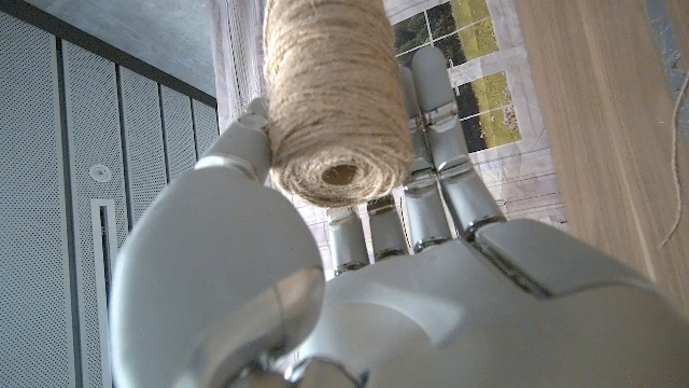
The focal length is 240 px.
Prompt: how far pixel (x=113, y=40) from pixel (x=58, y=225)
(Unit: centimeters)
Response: 81.6 centimeters

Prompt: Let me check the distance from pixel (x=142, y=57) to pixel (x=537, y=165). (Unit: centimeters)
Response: 173.7 centimeters

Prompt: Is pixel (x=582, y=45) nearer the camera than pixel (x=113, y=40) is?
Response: yes

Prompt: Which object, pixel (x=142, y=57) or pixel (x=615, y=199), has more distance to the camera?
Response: pixel (x=142, y=57)

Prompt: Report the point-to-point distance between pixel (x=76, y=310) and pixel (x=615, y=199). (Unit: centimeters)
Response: 152.4 centimeters

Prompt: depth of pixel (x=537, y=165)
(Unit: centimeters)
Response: 49.6 centimeters

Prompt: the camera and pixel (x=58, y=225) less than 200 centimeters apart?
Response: yes

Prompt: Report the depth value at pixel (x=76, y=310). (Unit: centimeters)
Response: 89.0 centimeters

